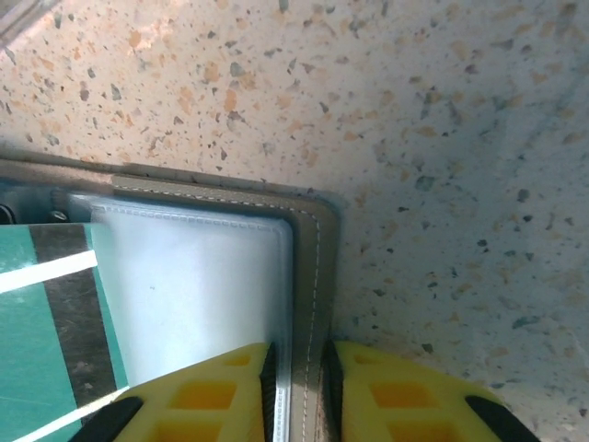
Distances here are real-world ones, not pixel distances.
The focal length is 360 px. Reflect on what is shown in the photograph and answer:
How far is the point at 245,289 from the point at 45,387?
2.15 inches

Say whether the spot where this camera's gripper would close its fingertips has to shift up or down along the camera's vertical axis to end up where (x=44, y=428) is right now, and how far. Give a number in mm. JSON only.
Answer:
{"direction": "down", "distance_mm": 17}

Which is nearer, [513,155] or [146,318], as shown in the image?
[513,155]

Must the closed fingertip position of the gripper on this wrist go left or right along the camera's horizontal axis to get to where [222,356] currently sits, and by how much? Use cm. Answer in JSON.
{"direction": "left", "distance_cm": 1.8}

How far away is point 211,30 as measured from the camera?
75mm

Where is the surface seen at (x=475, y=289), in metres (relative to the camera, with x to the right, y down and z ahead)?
(0.038, 0.014, 0.076)

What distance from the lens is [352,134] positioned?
0.073 meters

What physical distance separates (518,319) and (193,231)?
7.5cm

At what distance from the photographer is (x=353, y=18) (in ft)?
0.216

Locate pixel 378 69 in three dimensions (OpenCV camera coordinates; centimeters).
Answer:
(1.6, -2.9, 6.8)

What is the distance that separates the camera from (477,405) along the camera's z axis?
0.197 ft

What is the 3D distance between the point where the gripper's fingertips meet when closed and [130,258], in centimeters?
5.1

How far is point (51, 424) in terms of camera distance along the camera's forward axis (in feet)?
0.297

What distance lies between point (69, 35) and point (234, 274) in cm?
6.9

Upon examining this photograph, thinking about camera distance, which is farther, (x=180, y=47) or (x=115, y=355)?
(x=115, y=355)

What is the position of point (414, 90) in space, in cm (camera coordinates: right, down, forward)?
(2.2, -2.5, 6.7)

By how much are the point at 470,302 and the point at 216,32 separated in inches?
3.10

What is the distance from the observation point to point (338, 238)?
82mm

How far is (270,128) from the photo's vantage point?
0.256 ft

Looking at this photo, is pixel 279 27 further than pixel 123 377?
No

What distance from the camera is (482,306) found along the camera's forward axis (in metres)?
0.077

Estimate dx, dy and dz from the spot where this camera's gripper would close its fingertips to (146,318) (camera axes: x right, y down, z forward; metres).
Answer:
(-0.042, -0.009, 0.005)

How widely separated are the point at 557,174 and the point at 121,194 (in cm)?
9.8

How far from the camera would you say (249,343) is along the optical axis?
9.3cm

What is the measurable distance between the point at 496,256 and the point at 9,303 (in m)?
0.106
